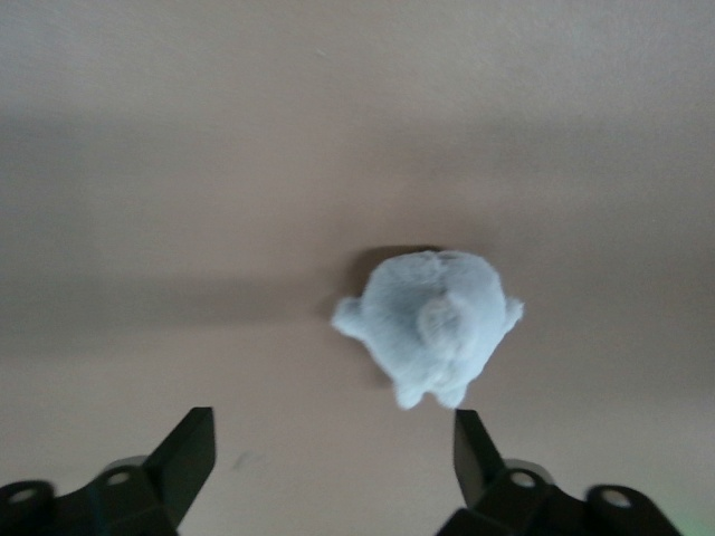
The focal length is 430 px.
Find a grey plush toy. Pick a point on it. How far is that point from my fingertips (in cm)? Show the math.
Where the fingertips would meet: pixel (333, 436), depth ≈ 16.4 cm
Grey plush toy: pixel (432, 313), depth ≈ 23.4 cm
Ahead = object depth - fingertip depth = 23.4 - 16.4 = 7.0 cm
Right of the fingertips ≈ 4.9 cm
Down from the fingertips ≈ -4.0 cm
Straight-line distance = √(ahead² + right² + down²) = √(7.0² + 4.9² + (-4.0)²) = 9.4 cm
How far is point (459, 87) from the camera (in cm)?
24.4
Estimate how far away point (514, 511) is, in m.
0.09
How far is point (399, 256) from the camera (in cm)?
27.0
